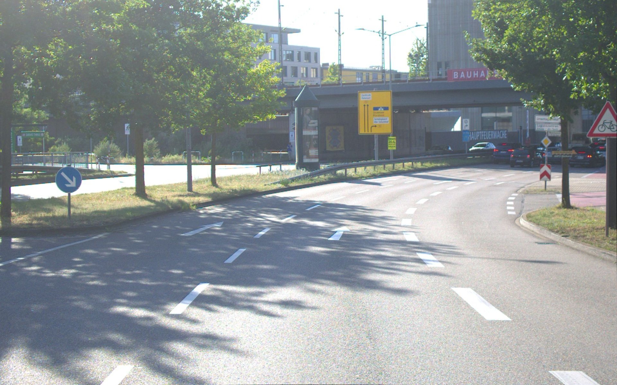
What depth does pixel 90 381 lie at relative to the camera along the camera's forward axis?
7.84 m

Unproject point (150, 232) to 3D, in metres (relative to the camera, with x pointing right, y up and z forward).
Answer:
(-3.36, -0.94, 23.73)

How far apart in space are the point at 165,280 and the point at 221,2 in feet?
82.3

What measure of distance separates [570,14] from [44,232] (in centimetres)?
1183

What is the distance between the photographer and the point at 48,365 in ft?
27.8

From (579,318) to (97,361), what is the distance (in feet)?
17.5

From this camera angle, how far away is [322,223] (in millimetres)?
28615

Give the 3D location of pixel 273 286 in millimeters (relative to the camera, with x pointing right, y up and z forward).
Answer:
(-430, -1261, 14257)

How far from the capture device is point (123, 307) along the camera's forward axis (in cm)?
1193

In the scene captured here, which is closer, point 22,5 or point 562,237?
point 22,5

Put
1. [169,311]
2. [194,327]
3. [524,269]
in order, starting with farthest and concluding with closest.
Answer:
[524,269], [169,311], [194,327]

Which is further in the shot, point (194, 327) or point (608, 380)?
point (194, 327)

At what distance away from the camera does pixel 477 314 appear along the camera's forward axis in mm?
11785

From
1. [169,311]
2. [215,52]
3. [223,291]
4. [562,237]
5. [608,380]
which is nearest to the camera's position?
[608,380]

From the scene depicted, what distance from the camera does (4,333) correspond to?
9938 mm

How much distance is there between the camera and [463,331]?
10.6 m

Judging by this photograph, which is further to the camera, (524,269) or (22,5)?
(22,5)

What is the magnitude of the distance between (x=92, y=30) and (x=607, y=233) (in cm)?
1170

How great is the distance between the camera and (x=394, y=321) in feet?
36.7

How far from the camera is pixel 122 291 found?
13421mm

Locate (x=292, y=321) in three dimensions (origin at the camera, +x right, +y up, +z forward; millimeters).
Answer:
(-140, -1337, 11148)

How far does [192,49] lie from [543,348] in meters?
28.0

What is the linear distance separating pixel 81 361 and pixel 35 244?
38.7 ft
